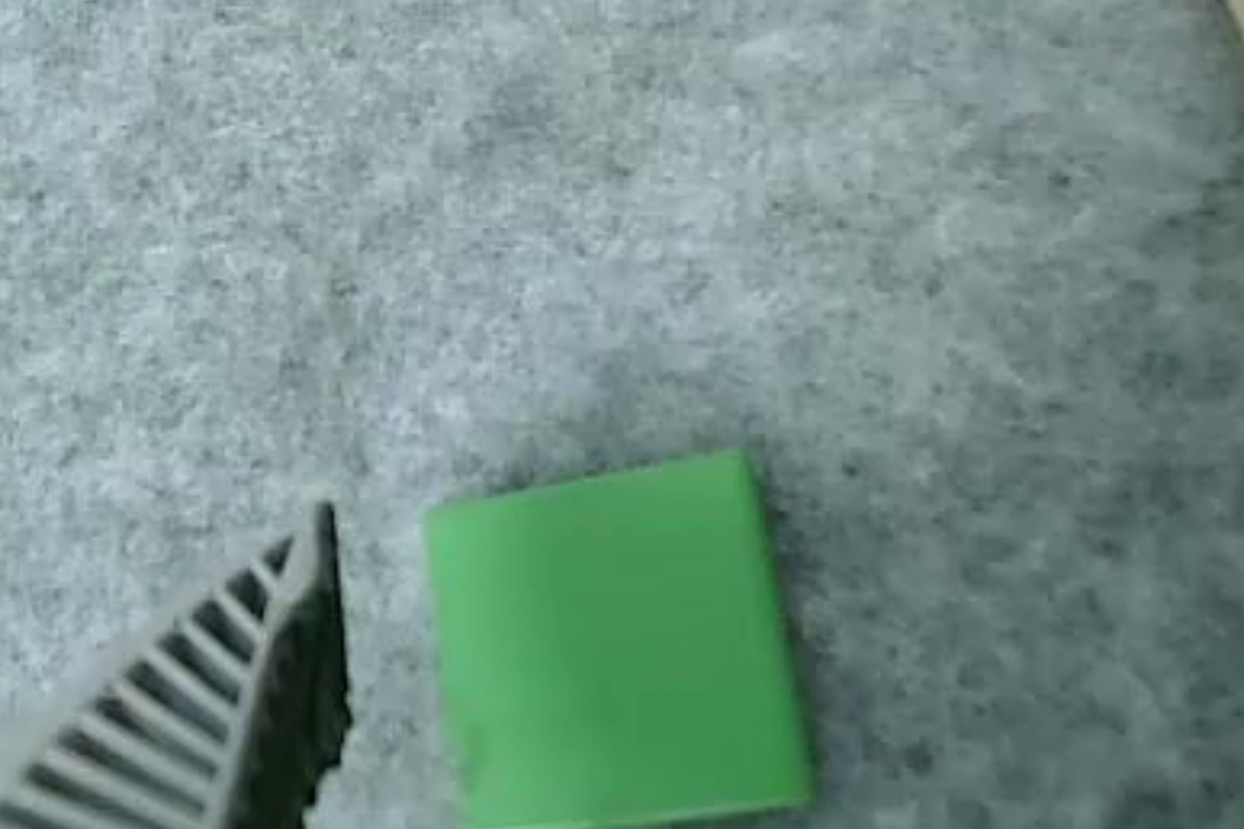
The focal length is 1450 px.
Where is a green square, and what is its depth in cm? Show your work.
Pixel: (612, 644)
Endpoints: (579, 480), (646, 828)
Span in pixels = √((646 - 579)² + (828 - 480)²) = 354 px
Actual span ≈ 3.5 cm
Depth = focal length · actual span / span in pixels = 1450 · 3.5 / 354 = 14.3 cm
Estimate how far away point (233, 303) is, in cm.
17.8
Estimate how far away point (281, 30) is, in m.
0.19
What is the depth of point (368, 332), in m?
0.17
